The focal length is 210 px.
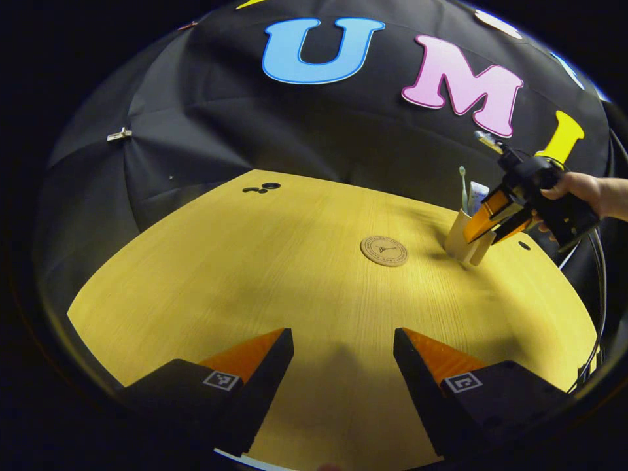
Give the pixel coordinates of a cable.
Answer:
(602,288)

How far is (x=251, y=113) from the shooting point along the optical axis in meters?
0.48

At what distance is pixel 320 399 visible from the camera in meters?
0.14

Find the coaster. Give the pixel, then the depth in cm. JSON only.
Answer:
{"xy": [383, 250], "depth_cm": 34.8}

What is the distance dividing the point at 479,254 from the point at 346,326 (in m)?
0.30

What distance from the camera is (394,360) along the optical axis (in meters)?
0.17

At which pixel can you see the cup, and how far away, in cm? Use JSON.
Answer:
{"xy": [457, 237], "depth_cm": 33.3}

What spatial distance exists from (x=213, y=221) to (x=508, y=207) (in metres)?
0.49

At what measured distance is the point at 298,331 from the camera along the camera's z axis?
204 mm

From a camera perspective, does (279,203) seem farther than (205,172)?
No

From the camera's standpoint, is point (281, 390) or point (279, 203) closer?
point (281, 390)

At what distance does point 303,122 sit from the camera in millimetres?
499

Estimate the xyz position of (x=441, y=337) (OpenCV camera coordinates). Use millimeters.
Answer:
(153, 145, 194)

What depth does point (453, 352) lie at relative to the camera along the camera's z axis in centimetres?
8.7

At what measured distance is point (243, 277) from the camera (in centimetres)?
26.6

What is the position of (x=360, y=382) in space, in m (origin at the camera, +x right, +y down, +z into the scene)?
(0.038, 0.161, 0.152)

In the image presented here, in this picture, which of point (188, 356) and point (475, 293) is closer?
point (188, 356)

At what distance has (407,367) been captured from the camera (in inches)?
3.81

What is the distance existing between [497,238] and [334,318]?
12.79 inches

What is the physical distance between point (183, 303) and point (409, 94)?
644 millimetres
